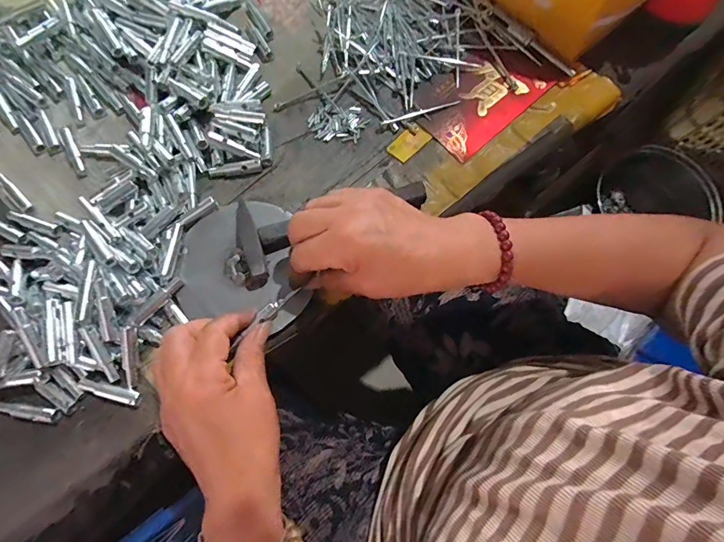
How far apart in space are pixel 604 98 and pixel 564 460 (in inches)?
14.83

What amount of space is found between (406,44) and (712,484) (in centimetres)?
44.2

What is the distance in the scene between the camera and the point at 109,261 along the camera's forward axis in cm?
32.7

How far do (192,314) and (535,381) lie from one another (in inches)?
13.01

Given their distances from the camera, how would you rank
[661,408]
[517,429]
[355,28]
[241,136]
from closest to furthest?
1. [661,408]
2. [517,429]
3. [241,136]
4. [355,28]

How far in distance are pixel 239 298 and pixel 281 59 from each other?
27.0 cm

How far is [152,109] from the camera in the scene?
1.278 ft

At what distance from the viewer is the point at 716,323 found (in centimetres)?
26.5

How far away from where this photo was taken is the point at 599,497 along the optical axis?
0.742ft

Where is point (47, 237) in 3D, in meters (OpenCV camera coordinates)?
(-0.288, -0.031, 0.362)

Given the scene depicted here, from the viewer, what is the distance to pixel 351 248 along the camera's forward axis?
0.905 ft

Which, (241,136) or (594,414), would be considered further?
(241,136)

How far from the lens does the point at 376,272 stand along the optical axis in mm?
286

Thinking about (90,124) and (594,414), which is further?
(90,124)

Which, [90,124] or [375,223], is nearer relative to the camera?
[375,223]

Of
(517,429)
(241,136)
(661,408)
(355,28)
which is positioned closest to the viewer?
(661,408)

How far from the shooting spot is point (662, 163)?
95.4 centimetres

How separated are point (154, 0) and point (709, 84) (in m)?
1.162

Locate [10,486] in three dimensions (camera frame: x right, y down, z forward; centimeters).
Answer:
(-27.6, 16.9, 31.0)

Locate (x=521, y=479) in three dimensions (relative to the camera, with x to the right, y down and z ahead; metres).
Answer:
(0.108, 0.141, 0.269)

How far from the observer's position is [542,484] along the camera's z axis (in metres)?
0.257

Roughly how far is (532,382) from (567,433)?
135 millimetres

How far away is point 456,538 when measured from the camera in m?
0.277
